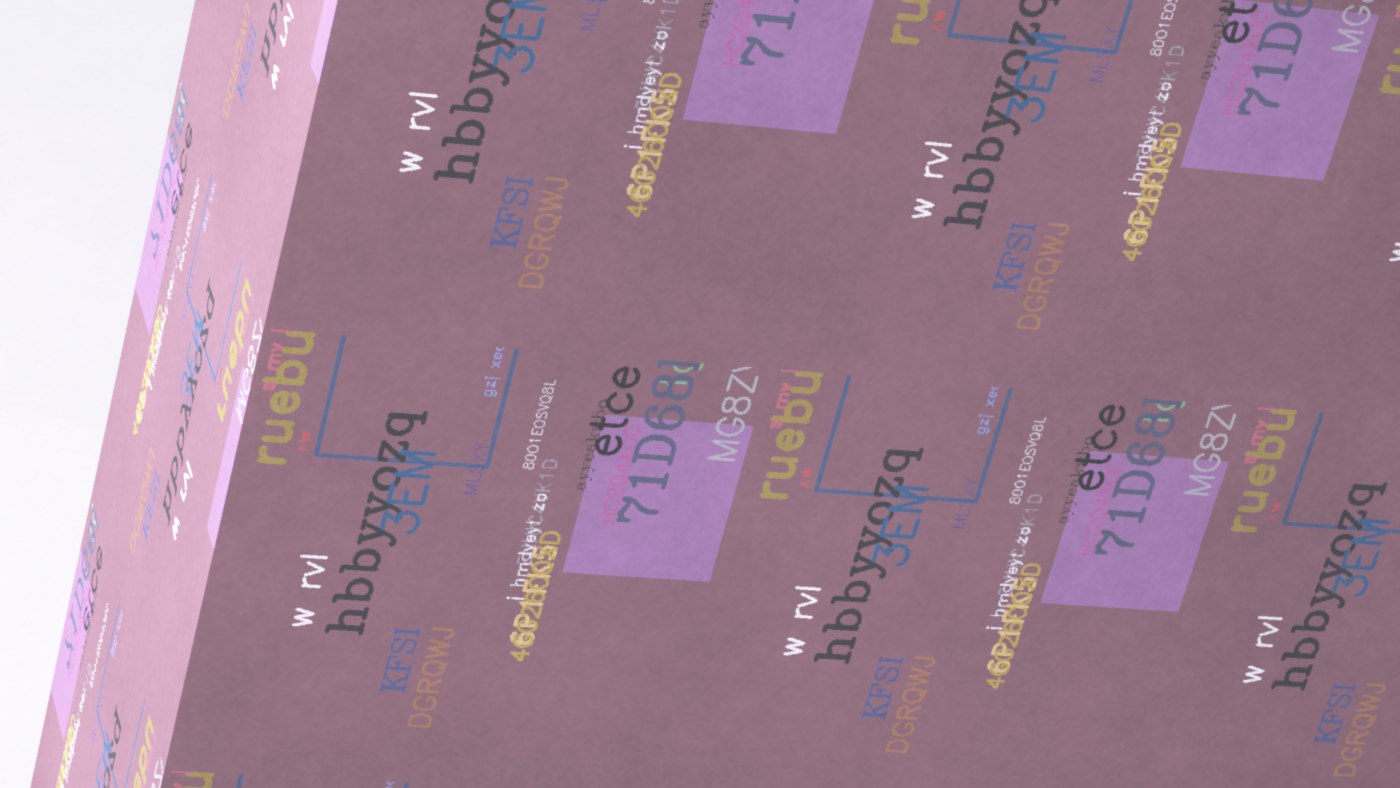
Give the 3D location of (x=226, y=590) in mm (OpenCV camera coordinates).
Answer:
(-56, 23, 597)

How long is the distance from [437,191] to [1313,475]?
0.12 m

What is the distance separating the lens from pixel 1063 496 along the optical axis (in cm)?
62.0

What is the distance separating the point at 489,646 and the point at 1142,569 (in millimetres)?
83

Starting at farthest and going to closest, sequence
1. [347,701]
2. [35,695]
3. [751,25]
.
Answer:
[35,695] > [347,701] > [751,25]

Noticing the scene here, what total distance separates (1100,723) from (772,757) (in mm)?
43

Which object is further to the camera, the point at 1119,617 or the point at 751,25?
the point at 1119,617

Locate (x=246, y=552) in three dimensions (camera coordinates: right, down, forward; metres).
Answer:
(-0.053, 0.019, 0.595)

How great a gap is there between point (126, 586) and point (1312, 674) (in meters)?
0.15

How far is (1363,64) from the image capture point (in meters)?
0.60

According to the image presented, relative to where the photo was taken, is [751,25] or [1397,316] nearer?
[751,25]

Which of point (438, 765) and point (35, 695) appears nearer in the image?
point (438, 765)

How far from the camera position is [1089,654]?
635 mm

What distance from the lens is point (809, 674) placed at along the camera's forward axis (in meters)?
0.63

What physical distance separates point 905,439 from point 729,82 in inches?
2.23

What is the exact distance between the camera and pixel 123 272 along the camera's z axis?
2.853 ft

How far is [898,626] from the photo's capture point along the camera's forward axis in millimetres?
625

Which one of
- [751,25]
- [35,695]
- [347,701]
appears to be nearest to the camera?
[751,25]

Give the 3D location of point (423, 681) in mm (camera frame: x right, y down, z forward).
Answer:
(-33, 35, 612)

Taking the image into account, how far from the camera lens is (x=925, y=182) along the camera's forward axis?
1.938ft

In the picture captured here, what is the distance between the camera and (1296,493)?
629 mm

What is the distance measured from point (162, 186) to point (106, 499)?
44 mm

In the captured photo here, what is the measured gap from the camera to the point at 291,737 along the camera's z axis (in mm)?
611
